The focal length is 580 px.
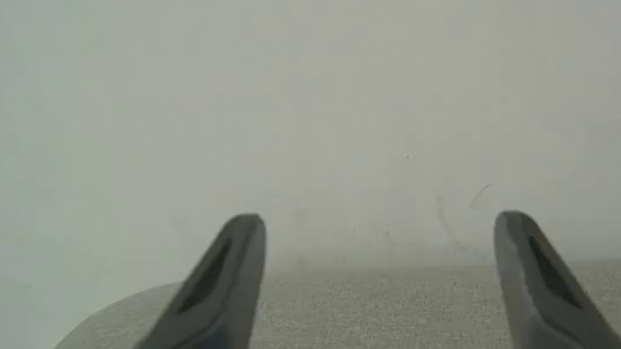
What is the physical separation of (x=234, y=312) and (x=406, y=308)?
0.32 m

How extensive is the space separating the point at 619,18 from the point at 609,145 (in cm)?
11.1

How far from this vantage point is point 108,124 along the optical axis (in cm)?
58.6

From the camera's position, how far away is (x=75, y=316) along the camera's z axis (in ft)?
2.43

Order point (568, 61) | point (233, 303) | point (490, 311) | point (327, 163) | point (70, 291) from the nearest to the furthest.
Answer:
point (233, 303)
point (490, 311)
point (568, 61)
point (327, 163)
point (70, 291)

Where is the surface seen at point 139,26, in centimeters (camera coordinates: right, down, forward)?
(-14.6, -12.8, 52.5)

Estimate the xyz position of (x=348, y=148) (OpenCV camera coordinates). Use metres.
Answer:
(0.035, -0.023, 0.532)

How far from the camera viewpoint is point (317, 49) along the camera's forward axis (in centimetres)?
48.9

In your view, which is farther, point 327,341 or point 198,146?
point 198,146

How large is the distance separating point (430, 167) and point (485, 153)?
0.05 m

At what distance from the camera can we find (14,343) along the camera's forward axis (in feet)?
2.61

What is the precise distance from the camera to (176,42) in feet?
1.72

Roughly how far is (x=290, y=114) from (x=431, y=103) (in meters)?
0.13

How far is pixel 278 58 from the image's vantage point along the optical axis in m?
0.50

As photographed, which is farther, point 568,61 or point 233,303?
point 568,61

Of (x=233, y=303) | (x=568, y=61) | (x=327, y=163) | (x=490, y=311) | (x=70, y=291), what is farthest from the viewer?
(x=70, y=291)

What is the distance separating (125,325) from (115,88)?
218 millimetres

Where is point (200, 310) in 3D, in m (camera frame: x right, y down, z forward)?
(-0.015, 0.019, 0.085)

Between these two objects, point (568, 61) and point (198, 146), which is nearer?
point (568, 61)

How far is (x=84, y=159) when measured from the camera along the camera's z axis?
616 millimetres

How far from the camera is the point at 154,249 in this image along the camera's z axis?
65.6 centimetres

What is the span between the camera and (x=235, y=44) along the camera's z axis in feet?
1.67

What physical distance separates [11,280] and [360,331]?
1.691 ft
